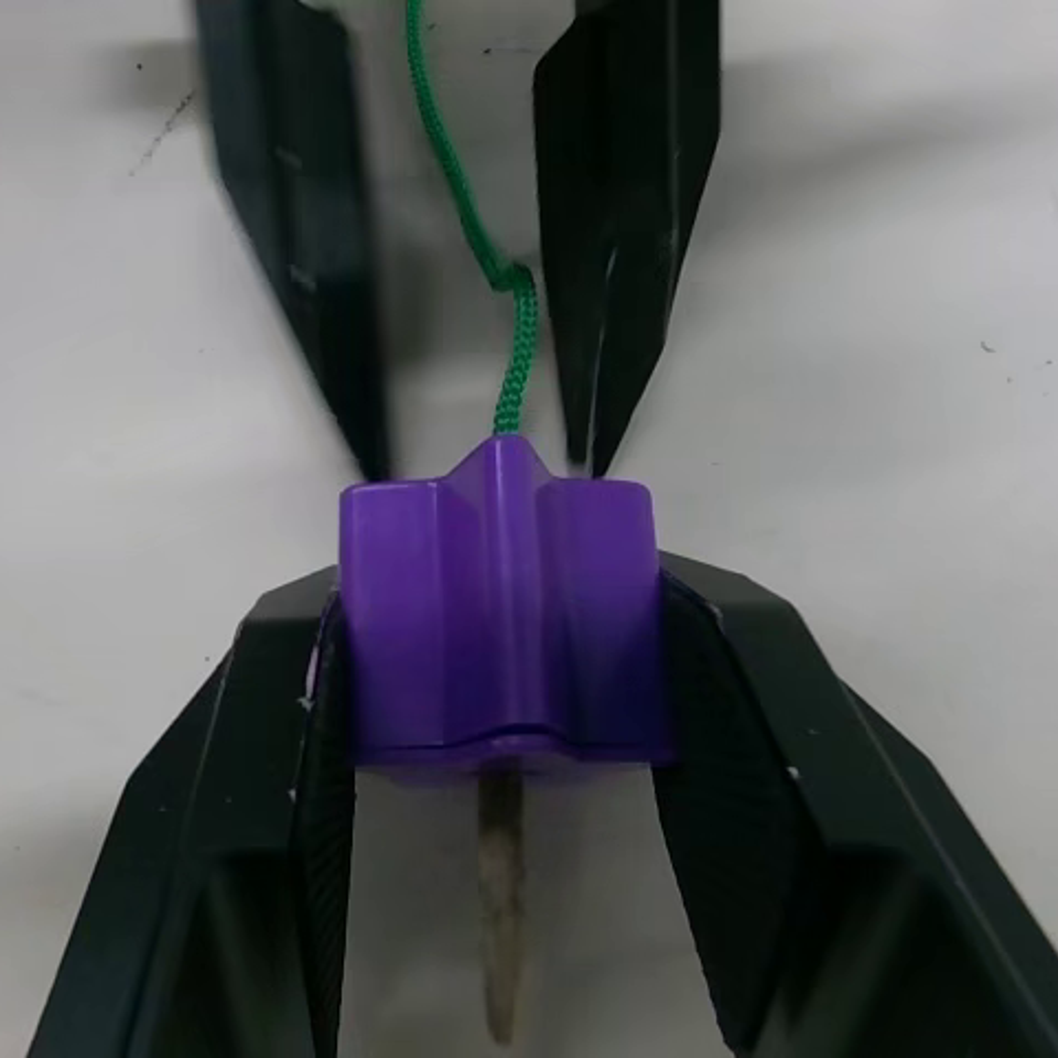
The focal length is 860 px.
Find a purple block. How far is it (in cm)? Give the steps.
Location: (499, 583)
Edges: (490, 440), (514, 758)
Size in pixels = sqrt((514 - 490)^2 + (758 - 440)^2) = 319 px
Actual size ≈ 2.9 cm
Distance = focal length * actual size / size in pixels = 860 * 2.9 / 319 = 7.8 cm
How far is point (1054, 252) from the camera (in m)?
0.12
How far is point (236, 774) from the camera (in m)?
0.06
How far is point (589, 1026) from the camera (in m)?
0.08
